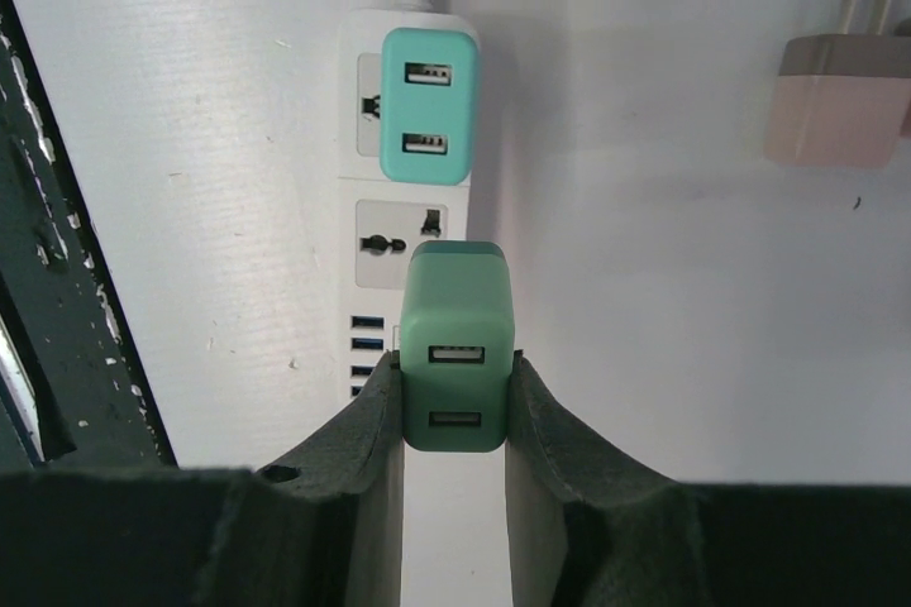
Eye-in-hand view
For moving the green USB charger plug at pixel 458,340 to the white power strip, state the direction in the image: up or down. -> up
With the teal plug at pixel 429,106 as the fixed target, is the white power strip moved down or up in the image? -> up
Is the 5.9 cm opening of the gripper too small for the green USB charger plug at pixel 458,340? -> no
